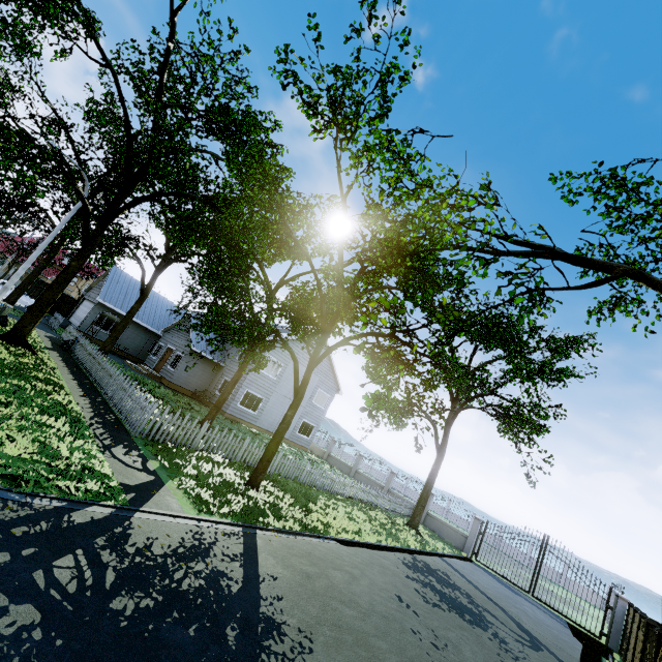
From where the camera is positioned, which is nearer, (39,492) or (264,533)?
(39,492)

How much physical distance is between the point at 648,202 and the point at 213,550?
1291cm

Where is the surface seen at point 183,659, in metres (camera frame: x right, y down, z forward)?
(-1.59, 3.54, 3.57)

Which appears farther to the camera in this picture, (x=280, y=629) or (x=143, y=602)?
(x=280, y=629)

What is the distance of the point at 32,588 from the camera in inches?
136

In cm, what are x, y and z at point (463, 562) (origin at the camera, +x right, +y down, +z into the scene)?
(759, 1320, 1891)

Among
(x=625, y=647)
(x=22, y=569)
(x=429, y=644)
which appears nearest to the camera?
(x=22, y=569)

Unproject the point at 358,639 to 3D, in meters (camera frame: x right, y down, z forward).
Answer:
(0.47, 5.28, 5.66)

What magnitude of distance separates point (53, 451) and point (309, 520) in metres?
7.24

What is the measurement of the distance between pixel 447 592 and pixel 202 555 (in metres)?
9.70

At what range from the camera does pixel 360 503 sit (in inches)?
713

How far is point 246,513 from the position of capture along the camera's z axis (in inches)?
324

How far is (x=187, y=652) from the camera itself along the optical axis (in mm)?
3682

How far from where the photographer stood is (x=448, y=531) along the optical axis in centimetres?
2261

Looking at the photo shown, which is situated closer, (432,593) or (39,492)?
(39,492)

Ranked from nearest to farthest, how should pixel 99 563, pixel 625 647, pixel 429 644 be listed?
1. pixel 99 563
2. pixel 429 644
3. pixel 625 647

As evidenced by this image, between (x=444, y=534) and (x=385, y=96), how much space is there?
2544 centimetres

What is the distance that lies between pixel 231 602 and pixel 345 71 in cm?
984

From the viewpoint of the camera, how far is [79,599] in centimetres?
362

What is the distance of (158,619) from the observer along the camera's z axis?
392cm

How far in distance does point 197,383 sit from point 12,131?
18.3 meters

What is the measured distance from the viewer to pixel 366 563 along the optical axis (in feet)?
32.3

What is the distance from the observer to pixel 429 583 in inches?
438
